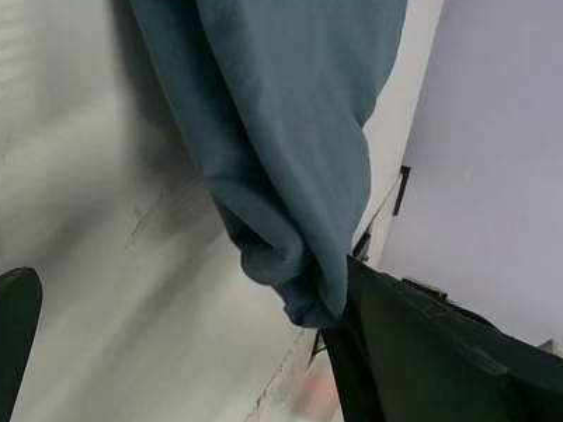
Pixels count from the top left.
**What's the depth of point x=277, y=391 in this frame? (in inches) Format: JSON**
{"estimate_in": 22.1}

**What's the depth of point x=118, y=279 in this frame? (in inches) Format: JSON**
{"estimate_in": 8.3}

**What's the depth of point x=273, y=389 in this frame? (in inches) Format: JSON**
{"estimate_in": 21.3}

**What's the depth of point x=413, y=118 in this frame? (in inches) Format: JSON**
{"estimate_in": 36.3}

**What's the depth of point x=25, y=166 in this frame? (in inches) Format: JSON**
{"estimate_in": 5.7}

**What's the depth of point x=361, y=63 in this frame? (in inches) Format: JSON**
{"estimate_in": 12.7}

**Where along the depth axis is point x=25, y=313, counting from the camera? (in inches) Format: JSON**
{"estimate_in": 5.3}

